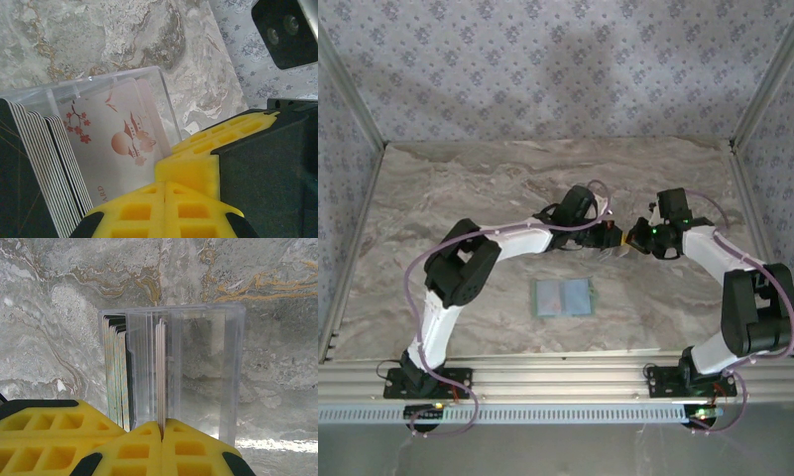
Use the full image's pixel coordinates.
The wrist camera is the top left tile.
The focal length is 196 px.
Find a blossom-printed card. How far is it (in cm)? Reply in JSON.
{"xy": [119, 133], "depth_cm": 10.2}
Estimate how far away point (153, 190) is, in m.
0.080
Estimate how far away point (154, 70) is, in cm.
22.1
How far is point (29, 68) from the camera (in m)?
0.127
